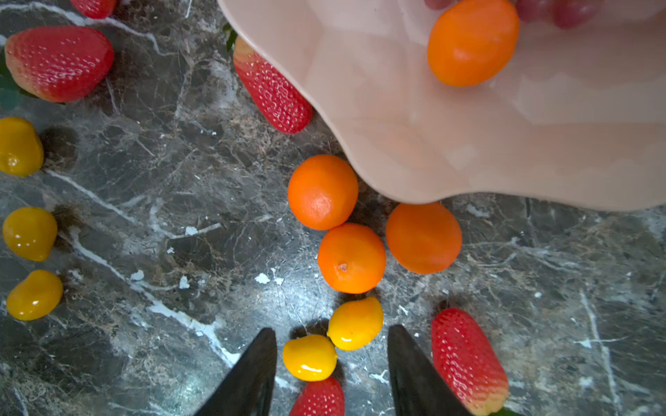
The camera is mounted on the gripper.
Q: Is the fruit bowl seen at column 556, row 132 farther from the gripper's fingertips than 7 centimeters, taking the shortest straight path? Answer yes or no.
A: yes
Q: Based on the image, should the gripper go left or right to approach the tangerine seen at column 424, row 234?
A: right
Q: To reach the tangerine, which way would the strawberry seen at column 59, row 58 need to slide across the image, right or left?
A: right
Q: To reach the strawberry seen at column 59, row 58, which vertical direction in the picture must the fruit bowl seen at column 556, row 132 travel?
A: up
